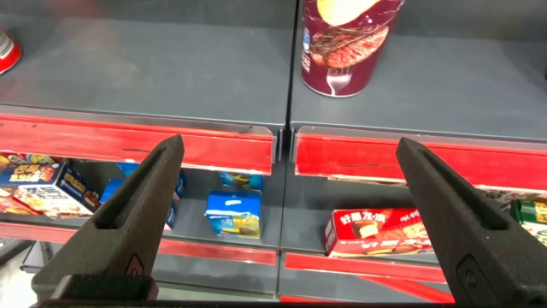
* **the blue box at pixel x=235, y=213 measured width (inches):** 3.8
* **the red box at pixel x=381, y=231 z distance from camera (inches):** 18.5
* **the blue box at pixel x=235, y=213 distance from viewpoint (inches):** 18.9
